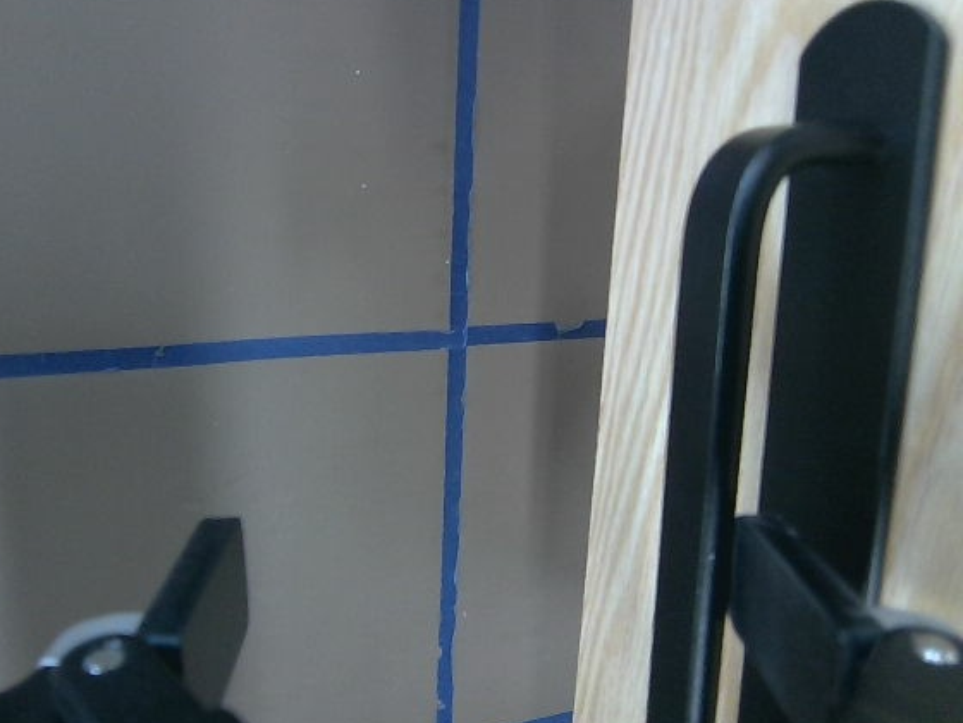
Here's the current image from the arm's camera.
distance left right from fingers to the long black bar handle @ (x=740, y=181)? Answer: right 40 millimeters
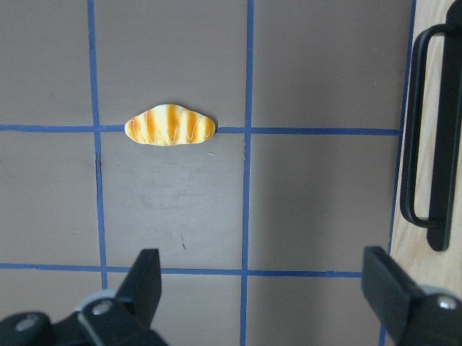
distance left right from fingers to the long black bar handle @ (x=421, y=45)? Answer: right 170 millimeters
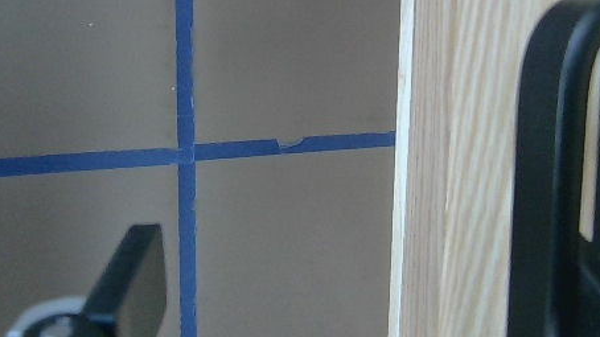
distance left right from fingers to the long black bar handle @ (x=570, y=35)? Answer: right 43 millimeters
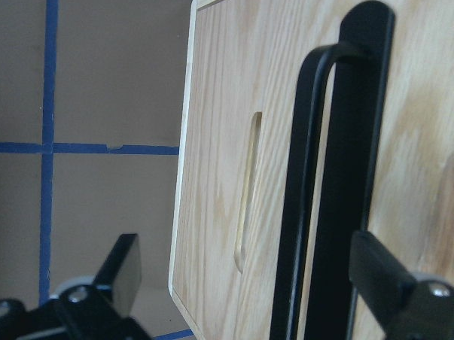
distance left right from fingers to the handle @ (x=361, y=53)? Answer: right 52 millimeters
